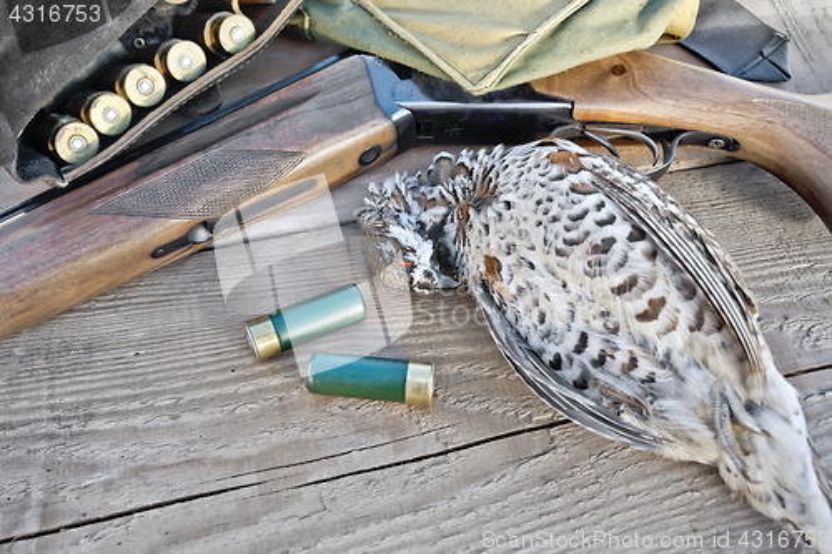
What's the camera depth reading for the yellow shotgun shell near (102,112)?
about 37.7 centimetres
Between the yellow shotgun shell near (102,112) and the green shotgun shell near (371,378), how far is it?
about 17.9 centimetres
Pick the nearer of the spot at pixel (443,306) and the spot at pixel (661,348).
the spot at pixel (661,348)
